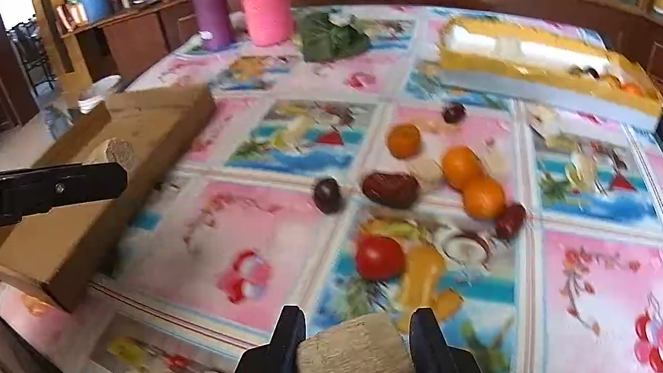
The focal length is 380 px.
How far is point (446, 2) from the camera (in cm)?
118.0
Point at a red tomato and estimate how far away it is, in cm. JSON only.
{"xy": [381, 259], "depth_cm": 23.1}
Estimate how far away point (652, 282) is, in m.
0.216
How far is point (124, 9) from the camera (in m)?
1.410
